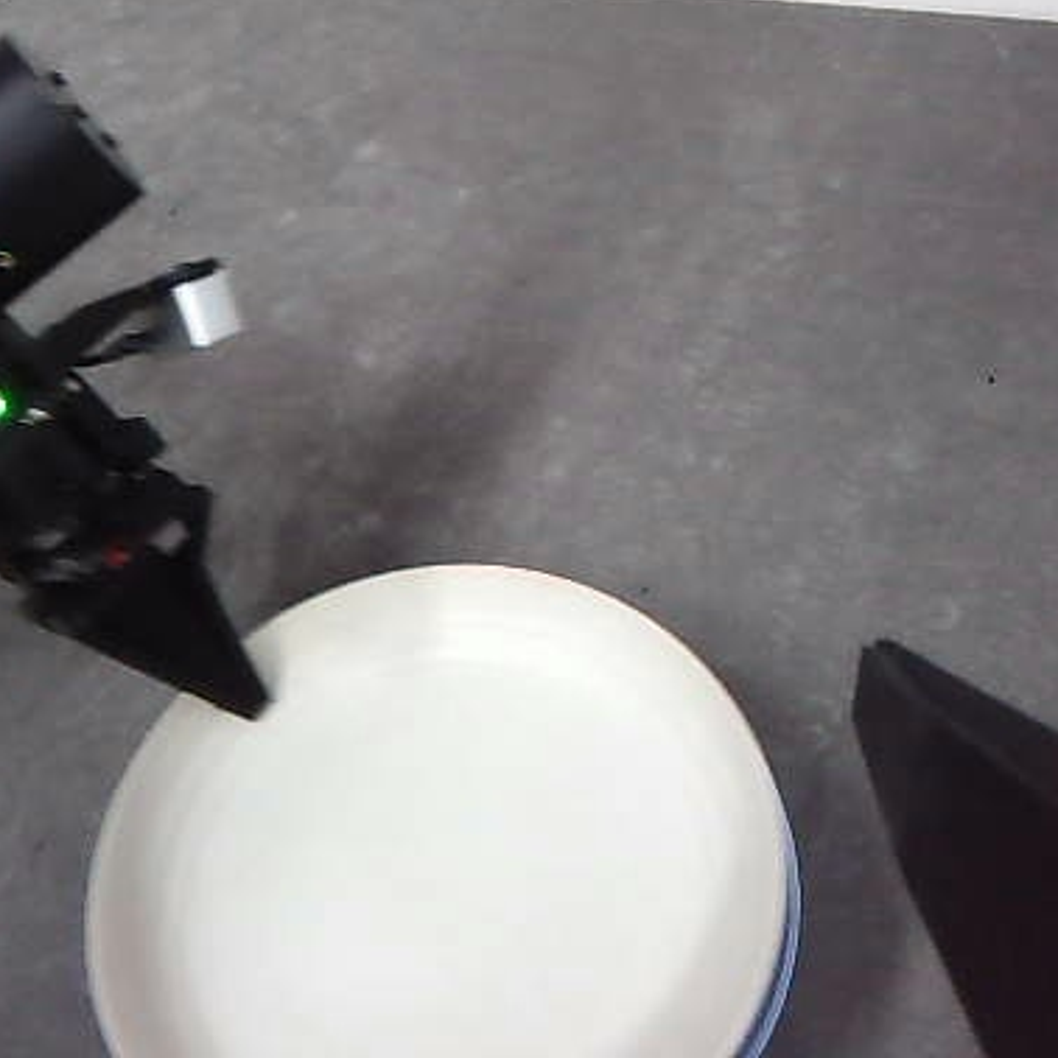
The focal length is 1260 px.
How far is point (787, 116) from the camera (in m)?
0.696
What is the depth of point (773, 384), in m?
0.566
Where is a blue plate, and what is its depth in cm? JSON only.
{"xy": [790, 936], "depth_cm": 34.1}
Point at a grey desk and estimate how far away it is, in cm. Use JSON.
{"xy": [734, 272], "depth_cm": 62.0}
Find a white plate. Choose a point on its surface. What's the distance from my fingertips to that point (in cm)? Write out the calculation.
Where the fingertips would meet: at (401, 685), depth ~ 12.3 cm
White plate: at (440, 832), depth ~ 41.0 cm
Forward = object depth - fingertip depth = 41.0 - 12.3 = 28.7 cm
Right of the fingertips ~ 1.5 cm
Down from the fingertips ~ 11.6 cm
Total distance = sqrt(forward**2 + right**2 + down**2) = sqrt(28.7**2 + 1.5**2 + 11.6**2) = 31.0 cm
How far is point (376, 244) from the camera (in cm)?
69.1
